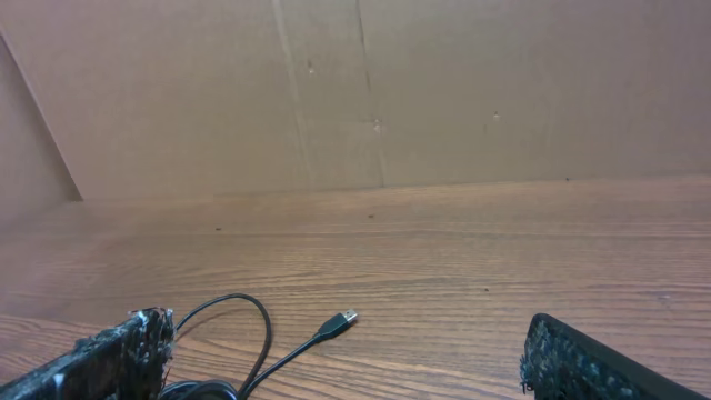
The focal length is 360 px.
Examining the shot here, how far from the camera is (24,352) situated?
41.6 centimetres

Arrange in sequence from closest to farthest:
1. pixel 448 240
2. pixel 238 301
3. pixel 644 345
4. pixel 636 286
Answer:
pixel 644 345
pixel 636 286
pixel 238 301
pixel 448 240

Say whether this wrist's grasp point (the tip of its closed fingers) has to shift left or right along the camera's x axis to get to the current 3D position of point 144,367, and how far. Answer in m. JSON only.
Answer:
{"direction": "left", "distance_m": 0.048}

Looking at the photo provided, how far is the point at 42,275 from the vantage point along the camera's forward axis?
589mm

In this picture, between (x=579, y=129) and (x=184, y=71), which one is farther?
(x=184, y=71)

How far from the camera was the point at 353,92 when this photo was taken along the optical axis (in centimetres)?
60.8

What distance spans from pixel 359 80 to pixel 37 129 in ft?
2.756

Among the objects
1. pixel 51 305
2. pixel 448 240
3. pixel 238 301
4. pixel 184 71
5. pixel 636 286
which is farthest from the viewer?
pixel 184 71

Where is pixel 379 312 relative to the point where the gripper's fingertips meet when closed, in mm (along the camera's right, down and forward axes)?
(28, 83, 277)

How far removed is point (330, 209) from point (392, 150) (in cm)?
14.9

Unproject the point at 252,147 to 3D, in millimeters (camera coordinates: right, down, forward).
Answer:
(-197, -100, 713)

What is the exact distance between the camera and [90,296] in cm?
50.3

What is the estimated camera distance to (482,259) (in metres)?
0.419

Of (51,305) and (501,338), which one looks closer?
(501,338)

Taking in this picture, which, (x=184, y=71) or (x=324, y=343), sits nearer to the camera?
(x=324, y=343)

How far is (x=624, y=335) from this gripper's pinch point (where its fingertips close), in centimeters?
31.1

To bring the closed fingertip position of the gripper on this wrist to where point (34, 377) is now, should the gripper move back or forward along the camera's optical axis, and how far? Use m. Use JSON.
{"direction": "back", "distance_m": 0.036}

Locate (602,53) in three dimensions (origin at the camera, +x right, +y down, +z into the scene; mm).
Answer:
(338, -195, 483)

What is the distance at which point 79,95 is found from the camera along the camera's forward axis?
79.1 cm

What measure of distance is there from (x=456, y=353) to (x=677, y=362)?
15.9 centimetres

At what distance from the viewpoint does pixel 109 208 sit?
0.841m

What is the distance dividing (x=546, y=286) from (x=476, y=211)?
6.89 inches

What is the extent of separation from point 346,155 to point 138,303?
0.394 m

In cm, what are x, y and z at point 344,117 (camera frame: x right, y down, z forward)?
(-1.3, -14.1, 63.1)

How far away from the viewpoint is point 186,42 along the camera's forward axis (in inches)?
25.96

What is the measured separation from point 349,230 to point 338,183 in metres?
0.172

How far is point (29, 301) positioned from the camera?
1.710ft
